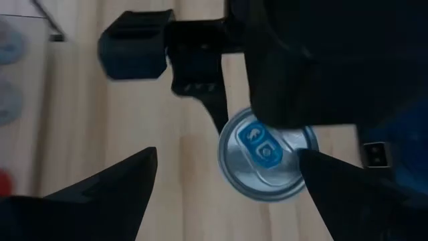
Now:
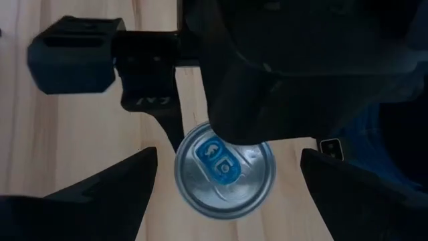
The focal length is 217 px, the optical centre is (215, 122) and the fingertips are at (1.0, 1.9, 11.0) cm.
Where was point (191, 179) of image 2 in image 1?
[234, 162]
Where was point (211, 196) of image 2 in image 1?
[253, 179]
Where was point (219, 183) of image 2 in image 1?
[261, 166]
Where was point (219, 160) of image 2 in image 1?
[261, 144]
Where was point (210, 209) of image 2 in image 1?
[251, 191]
